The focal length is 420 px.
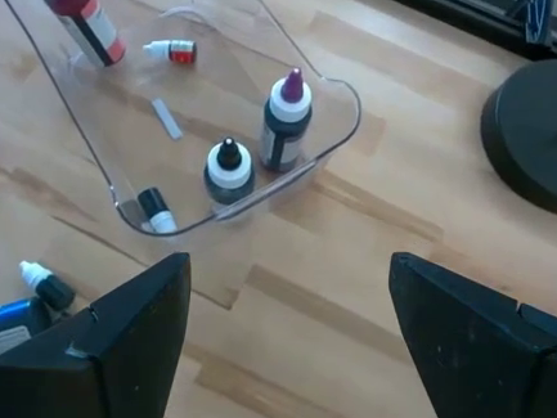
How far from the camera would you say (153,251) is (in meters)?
0.337

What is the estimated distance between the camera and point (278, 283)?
33.9cm

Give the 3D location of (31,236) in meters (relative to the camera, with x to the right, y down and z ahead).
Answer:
(-0.201, 0.022, 0.330)

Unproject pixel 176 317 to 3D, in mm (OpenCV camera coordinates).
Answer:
(-23, 24, 93)

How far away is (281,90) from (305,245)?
5.29 inches

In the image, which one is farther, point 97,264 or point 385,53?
point 385,53

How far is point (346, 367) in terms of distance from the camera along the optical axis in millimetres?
324

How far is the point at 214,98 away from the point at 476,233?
26.3cm

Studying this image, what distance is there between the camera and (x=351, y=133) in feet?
1.256

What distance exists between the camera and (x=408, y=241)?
361 mm

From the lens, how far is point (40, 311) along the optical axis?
0.955ft

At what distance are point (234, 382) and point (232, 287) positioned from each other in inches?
2.79

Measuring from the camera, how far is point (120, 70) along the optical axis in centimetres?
38.6

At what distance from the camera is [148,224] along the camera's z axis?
13.50 inches

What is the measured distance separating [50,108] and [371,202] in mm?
299

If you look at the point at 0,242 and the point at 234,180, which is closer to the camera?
the point at 234,180

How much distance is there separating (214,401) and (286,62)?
307 mm

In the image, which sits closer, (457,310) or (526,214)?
(457,310)

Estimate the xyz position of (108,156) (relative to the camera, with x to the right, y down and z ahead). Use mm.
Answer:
(-148, -46, 358)

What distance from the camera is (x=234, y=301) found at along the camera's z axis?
331 mm

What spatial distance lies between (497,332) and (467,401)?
1.8cm

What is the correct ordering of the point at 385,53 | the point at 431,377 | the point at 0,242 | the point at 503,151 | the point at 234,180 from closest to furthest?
the point at 431,377 < the point at 234,180 < the point at 0,242 < the point at 503,151 < the point at 385,53

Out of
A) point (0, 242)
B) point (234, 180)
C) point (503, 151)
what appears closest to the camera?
point (234, 180)
